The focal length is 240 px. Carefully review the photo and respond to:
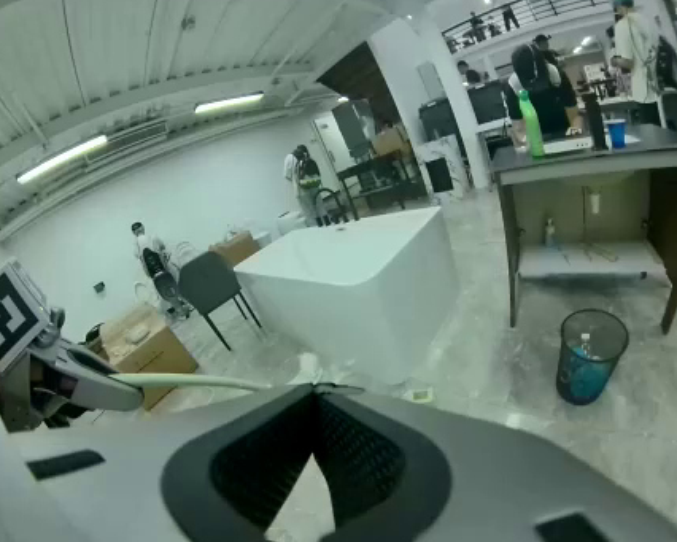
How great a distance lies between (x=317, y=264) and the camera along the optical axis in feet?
3.888

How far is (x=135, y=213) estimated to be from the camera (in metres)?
3.041

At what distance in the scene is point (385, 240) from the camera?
1105mm

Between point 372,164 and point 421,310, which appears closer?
point 421,310

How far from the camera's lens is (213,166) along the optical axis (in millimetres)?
3823

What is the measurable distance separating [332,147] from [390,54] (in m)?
2.465

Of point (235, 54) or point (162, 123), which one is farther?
point (162, 123)

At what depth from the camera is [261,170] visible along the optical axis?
4.428 metres

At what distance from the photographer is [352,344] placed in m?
1.101

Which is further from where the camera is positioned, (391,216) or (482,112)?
(482,112)

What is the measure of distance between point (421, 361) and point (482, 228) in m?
1.514

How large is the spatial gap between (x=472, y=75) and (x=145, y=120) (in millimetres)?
4648

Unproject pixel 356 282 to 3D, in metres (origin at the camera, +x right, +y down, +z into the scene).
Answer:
(0.066, 0.040, 0.859)

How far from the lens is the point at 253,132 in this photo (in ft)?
13.985

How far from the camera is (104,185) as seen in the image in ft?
8.696

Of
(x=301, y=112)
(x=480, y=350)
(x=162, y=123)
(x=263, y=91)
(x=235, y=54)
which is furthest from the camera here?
(x=301, y=112)

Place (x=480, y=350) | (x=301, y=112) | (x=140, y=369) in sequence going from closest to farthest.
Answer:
1. (x=480, y=350)
2. (x=140, y=369)
3. (x=301, y=112)

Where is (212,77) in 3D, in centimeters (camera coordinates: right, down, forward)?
(-160.9, -259.4, 237.6)

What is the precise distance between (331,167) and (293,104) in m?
1.633

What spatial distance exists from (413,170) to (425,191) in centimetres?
42.3

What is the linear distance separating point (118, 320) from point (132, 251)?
6.907 feet

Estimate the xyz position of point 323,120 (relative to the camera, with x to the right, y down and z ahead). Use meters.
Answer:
(-0.289, -3.523, 5.031)

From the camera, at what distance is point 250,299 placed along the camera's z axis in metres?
1.941
